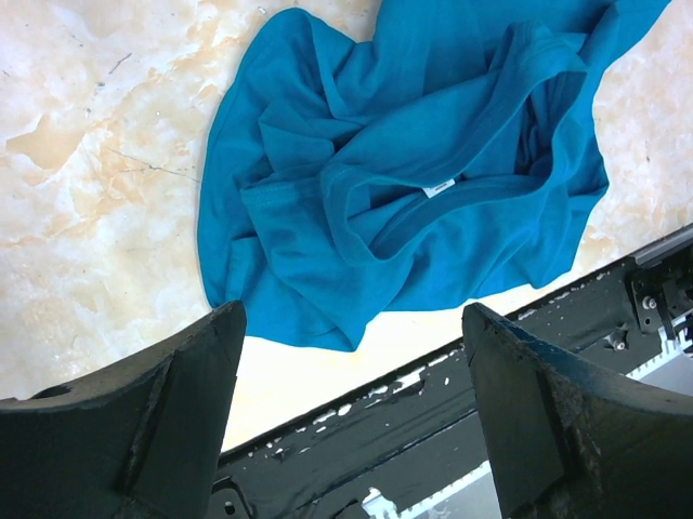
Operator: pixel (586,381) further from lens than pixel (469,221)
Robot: Nope
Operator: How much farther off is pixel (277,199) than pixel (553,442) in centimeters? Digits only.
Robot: 18.7
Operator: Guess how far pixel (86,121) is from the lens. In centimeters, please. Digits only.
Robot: 26.8
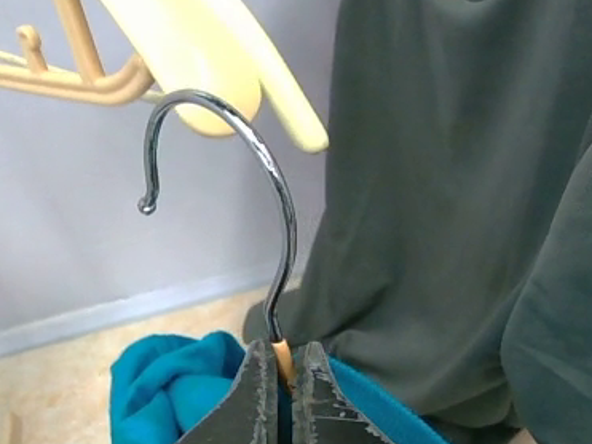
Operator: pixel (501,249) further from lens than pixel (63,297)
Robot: Nope
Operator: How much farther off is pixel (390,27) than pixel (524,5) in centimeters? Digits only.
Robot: 22.2
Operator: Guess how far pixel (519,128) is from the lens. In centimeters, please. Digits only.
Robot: 29.3
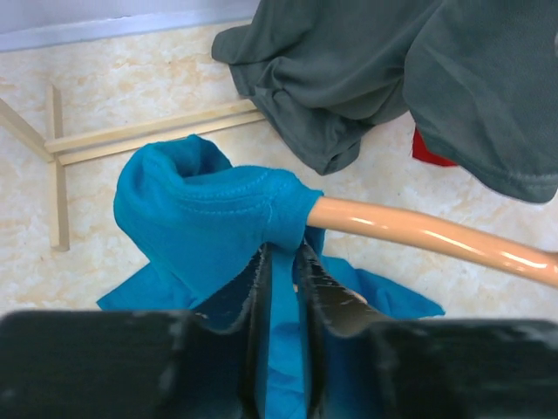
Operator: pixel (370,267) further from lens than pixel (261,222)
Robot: Yep
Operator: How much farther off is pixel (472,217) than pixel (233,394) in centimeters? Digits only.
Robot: 41.9
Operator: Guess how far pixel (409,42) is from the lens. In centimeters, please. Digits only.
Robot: 23.7
